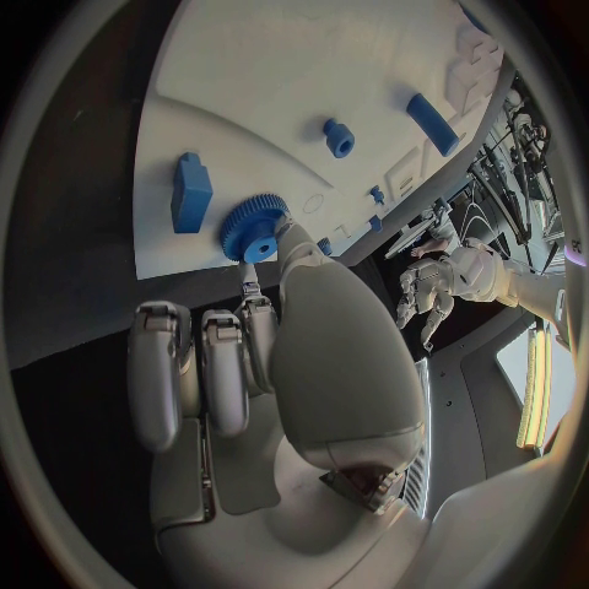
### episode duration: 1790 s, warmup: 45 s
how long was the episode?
1790 s

### Quick one: the spot at pixel (266, 216) nearer the lens than the spot at pixel (161, 296)?
yes

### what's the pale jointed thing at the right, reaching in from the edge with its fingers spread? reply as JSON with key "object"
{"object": "robot hand"}

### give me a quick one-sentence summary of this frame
A grey robot hand reaches for a blue gear on a white surface with other blue parts on it, while a second robot hand shows at the right.

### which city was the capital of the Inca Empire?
Cusco was the capital of the Inca Empire.

### Out of the blue block at (190, 193) and the gear at (253, 230), which one is the farther away?
the gear

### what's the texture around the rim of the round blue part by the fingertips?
ridged, with fine teeth

